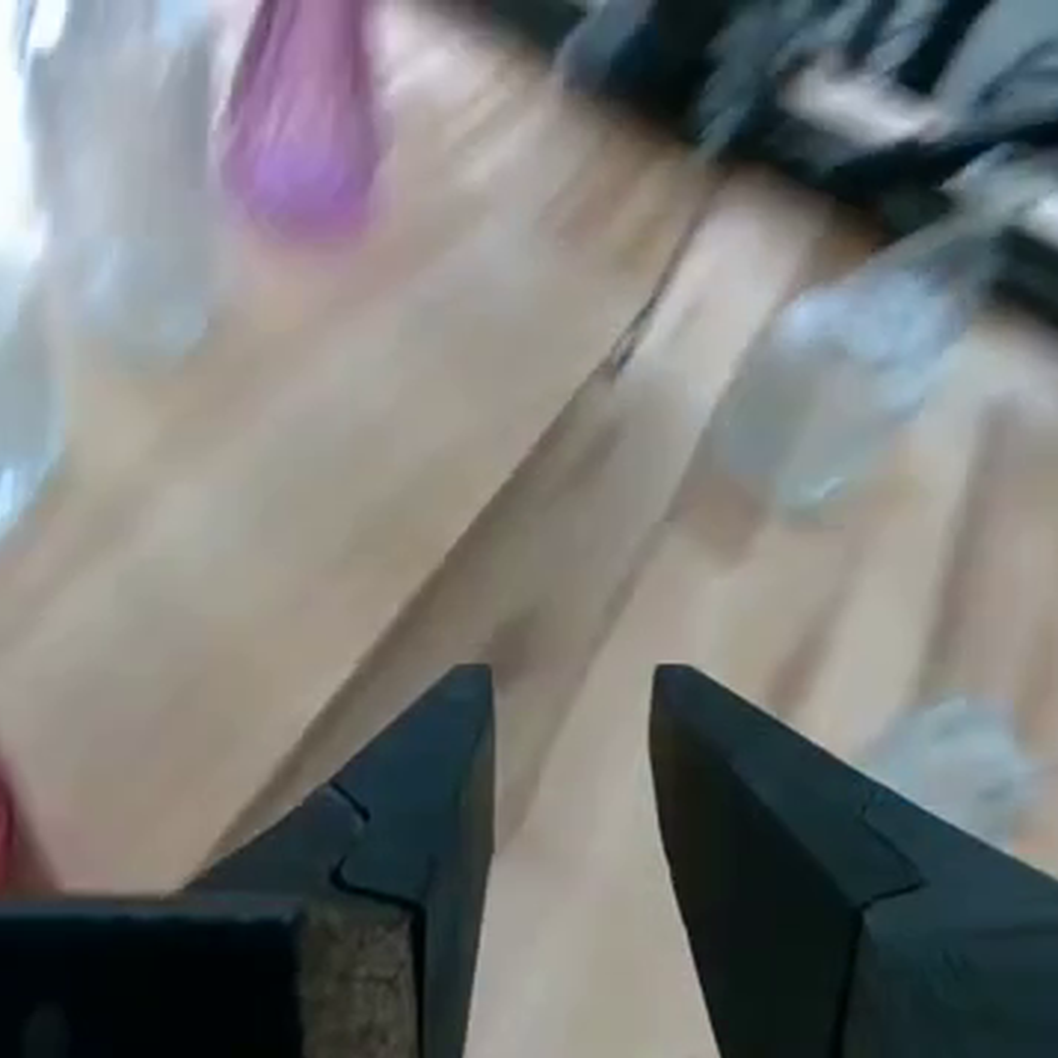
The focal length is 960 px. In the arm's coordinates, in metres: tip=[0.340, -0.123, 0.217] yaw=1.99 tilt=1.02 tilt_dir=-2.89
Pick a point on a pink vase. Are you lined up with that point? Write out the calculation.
Pink vase: pixel (303, 149)
Going straight down, the gripper lands at: (340, 1047)
Error right in the picture ~ -0.057 m
Error up in the picture ~ 0.310 m
Picture right, in the arm's axes = (cos(yaw), sin(yaw)) = (cos(1.99), sin(1.99)) = (-0.407, 0.913)
Picture up, in the arm's axes = (-sin(yaw), cos(yaw)) = (-0.913, -0.407)
Move = error right * picture right + error up * picture up = -0.057 * (-0.407, 0.913) + 0.310 * (-0.913, -0.407) = (-0.260, -0.178) m
Target = tip + move = (0.340, -0.123) + (-0.260, -0.178) = (0.080, -0.301) m
Length of the move = sqrt((-0.260)**2 + (-0.178)**2) = 0.315 m
Lined up (within 0.02 m)? 0.315 >= 0.02, so no
